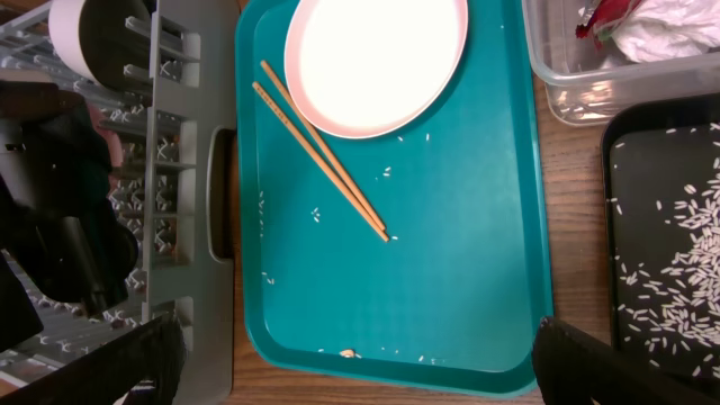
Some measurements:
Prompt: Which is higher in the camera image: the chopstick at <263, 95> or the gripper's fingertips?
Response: the chopstick at <263, 95>

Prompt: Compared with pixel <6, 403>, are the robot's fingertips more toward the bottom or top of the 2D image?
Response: top

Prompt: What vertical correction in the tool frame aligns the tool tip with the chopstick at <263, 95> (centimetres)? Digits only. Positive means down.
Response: -0.9

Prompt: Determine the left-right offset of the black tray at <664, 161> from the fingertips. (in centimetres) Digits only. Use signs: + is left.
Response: -21.1

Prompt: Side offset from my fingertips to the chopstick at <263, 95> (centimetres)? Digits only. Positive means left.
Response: +10.8

